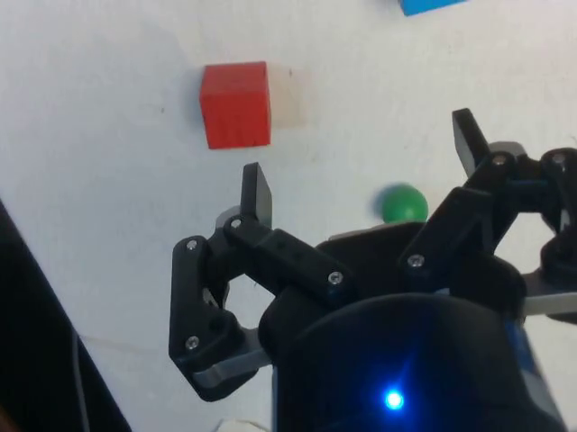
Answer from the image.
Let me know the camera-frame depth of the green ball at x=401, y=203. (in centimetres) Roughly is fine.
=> The camera is 49 cm from the green ball at x=401, y=203.
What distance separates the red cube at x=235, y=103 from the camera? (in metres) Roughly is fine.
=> Its depth is about 0.41 m.
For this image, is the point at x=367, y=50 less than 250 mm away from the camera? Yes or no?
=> no
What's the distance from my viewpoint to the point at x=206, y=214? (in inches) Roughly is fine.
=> It's 21 in away.
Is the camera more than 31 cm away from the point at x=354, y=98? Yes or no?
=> yes
